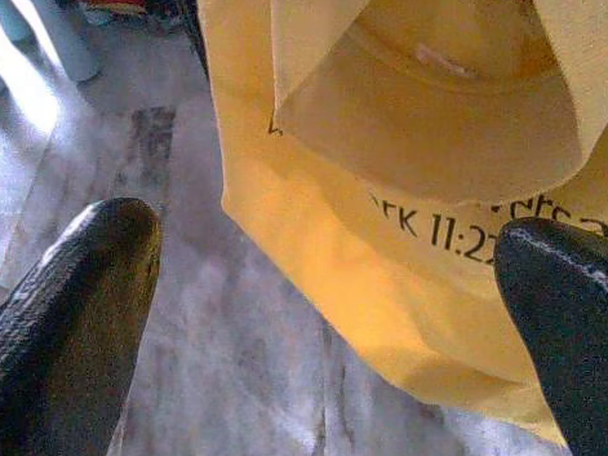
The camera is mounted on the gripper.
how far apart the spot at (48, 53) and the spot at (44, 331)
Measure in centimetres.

151.8 centimetres

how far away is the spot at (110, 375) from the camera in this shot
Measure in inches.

3.1 inches

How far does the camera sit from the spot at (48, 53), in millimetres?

1353 millimetres

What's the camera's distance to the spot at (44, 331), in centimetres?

6.4 centimetres

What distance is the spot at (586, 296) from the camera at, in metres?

0.076 metres

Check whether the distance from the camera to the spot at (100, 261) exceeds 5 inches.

no

